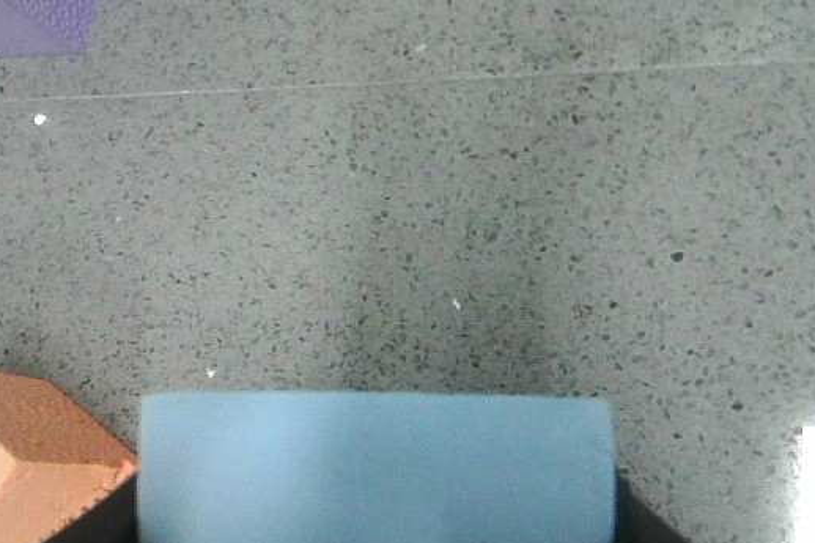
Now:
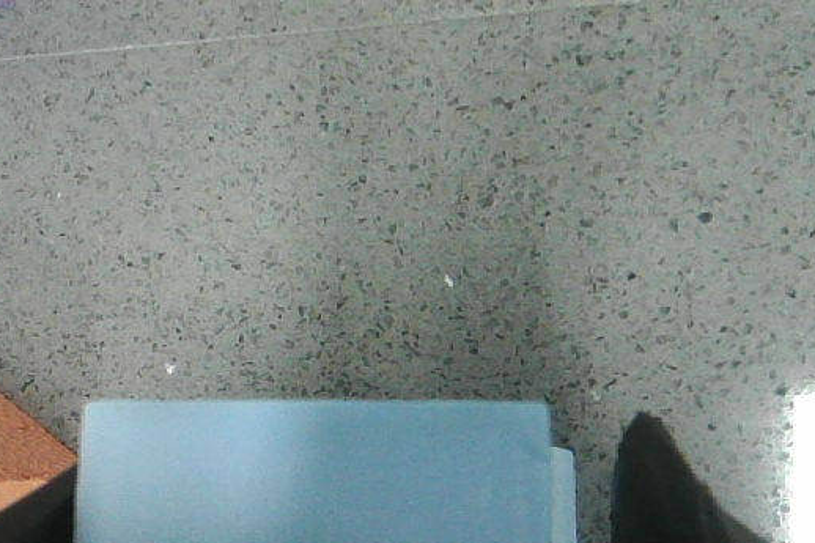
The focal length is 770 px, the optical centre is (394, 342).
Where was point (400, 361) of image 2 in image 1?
[412, 372]
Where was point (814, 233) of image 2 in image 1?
[769, 273]
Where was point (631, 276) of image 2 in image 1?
[613, 304]
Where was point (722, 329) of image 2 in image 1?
[689, 352]
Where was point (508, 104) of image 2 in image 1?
[513, 154]
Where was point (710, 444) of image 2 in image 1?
[675, 450]
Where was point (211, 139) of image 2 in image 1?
[254, 175]
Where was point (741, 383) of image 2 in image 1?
[703, 398]
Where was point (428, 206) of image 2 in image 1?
[441, 239]
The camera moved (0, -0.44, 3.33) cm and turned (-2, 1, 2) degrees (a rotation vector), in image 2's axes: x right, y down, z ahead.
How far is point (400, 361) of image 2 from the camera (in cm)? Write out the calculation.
Same point in image 1: (412, 372)
Lens distortion: small
Without the rotation = (412, 372) rotated by (2, -1, -2) degrees = (399, 345)
Parallax in y = 345 - 361 = -16 px
Pixels from centre = 345 - 342 = 3 px
Depth = (focal length * move down - pixels from centre * move ahead) / parallax = (770 * (-0.44) - 3 * 3.33) / (-16) = (-338.8 - 9.99) / (-16) = -348.79 / (-16) = 21.8 cm
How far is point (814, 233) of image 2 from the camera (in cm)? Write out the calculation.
Same point in image 1: (769, 273)
Lens distortion: small
Without the rotation = (769, 273) rotated by (2, -1, -2) degrees = (751, 234)
Parallax in x = 751 - 814 = -63 px
Pixels from centre = 751 - 394 = 357 px
Depth = (focal length * move right - pixels from centre * move ahead) / parallax = (770 * 0 - 357 * 3.33) / (-63) = (0 - 1188.81) / (-63) = -1188.81 / (-63) = 18.9 cm
